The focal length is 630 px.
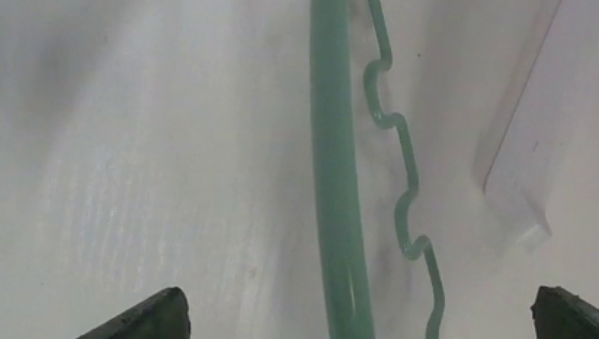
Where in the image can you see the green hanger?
[336, 237]

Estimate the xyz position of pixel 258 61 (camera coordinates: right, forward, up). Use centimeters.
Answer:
(-1.3, 20.8, 3.4)

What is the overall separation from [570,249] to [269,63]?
0.791ft

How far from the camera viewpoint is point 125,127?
0.183m

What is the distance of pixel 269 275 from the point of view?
0.721 feet

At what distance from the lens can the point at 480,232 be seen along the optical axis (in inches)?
11.68

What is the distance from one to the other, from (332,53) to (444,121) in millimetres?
73

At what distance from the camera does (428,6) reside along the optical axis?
25.6 cm

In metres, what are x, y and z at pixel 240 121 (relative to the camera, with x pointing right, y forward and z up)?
(-0.018, 0.206, 0.015)

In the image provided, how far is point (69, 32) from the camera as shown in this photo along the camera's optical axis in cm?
17.2

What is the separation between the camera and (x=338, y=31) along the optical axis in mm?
224

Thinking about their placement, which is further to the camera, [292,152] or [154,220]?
[292,152]

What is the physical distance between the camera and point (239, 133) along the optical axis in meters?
0.207

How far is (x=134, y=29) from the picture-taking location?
18.3cm

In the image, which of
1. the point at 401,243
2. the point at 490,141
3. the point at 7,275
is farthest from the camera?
the point at 490,141

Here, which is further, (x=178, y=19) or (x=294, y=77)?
(x=294, y=77)

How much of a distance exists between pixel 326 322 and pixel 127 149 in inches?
4.07

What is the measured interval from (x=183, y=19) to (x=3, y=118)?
57 millimetres
